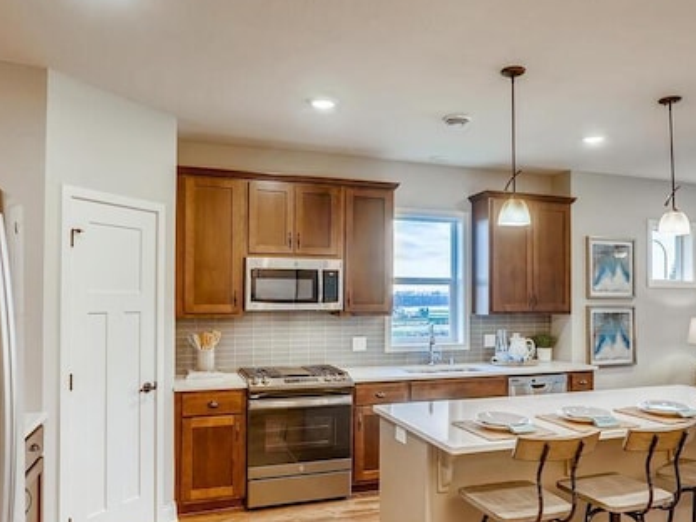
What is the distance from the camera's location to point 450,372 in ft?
15.7

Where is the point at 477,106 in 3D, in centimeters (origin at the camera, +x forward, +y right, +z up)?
(379, 83, 98)

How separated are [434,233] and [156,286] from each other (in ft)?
8.47

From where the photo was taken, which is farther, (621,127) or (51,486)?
(621,127)

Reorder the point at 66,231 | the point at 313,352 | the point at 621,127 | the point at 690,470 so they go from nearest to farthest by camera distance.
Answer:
the point at 690,470 < the point at 66,231 < the point at 621,127 < the point at 313,352

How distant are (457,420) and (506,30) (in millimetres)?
1832

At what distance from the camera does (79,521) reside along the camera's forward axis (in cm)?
330

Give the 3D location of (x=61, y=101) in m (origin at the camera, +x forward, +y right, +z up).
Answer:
(3.37, -1.52, 0.85)

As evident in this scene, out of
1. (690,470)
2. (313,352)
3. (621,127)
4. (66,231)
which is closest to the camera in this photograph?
(690,470)

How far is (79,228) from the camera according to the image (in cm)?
337

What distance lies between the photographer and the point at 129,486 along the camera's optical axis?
3640mm

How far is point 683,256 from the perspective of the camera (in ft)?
19.6

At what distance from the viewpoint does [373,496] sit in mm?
4352

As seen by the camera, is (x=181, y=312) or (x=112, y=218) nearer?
(x=112, y=218)

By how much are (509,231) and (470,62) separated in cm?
234

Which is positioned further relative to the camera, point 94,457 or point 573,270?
point 573,270

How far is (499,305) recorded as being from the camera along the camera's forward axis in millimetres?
5113

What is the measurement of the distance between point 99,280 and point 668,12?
319 centimetres

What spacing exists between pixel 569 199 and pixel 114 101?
387 cm

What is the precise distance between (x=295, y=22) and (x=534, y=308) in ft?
11.4

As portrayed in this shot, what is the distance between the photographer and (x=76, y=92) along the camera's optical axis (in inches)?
136

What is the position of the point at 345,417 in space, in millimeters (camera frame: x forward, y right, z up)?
(4302, -13, -1153)

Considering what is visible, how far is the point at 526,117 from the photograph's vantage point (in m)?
3.99
